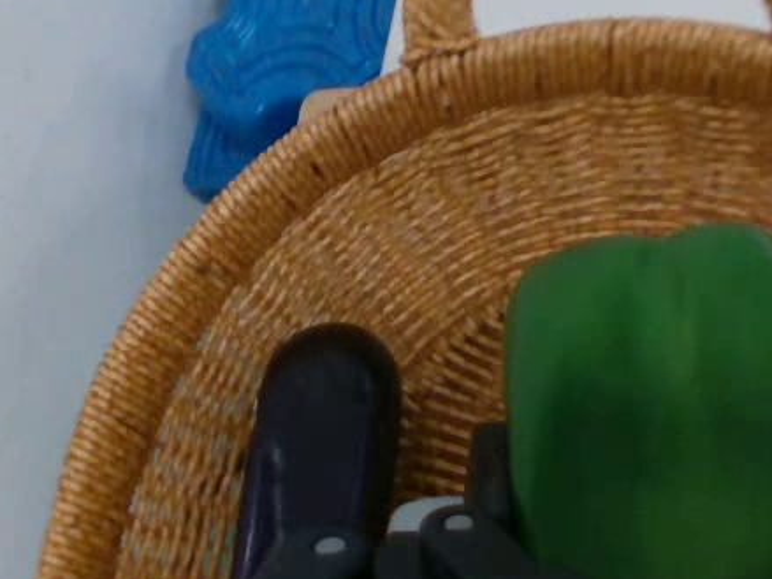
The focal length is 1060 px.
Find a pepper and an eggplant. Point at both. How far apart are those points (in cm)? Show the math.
Pepper: at (688, 421), depth ≈ 15.7 cm
Eggplant: at (317, 454), depth ≈ 27.5 cm
Gap in the image plane ≈ 7.6 cm
Depth gap = 27.5 - 15.7 = 11.8 cm
Straight-line distance = √(gap in the image plane² + depth gap²) = √(7.6² + 11.8²) = 14.0 cm
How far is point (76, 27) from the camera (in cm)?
54.0
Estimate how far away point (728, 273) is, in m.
0.171
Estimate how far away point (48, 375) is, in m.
0.531
